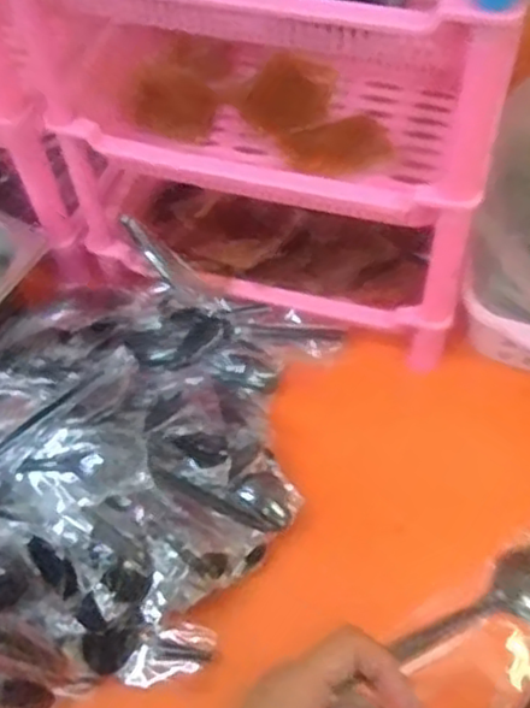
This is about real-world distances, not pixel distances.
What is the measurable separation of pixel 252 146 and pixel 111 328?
0.166m

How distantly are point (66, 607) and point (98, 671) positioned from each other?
0.048 meters

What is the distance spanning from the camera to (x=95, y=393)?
544mm

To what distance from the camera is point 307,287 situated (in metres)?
0.655

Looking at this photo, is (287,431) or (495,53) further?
(287,431)

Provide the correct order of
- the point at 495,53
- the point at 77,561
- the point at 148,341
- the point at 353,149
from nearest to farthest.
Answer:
1. the point at 495,53
2. the point at 77,561
3. the point at 353,149
4. the point at 148,341

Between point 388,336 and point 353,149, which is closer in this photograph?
point 353,149

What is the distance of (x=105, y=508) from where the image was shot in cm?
53.8

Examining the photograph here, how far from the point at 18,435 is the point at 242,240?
9.14 inches

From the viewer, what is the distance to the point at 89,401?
21.40 inches

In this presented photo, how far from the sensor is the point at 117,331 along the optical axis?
1.908 feet

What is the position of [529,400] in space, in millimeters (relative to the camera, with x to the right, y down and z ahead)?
(206, 35, 649)

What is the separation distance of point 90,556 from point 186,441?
0.097 metres

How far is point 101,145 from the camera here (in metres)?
0.553

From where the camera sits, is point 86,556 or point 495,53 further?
point 86,556

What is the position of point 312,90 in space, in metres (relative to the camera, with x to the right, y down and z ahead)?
(0.034, -0.188, 0.574)

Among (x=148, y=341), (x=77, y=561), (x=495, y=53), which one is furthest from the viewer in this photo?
(x=148, y=341)

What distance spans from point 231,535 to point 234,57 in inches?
14.12

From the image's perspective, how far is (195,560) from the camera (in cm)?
54.8

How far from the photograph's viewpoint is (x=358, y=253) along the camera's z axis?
66.2 centimetres

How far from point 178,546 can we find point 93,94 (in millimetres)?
315

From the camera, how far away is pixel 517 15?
15.03 inches

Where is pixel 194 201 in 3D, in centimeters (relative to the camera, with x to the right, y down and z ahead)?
(-5.8, -12.6, 67.0)
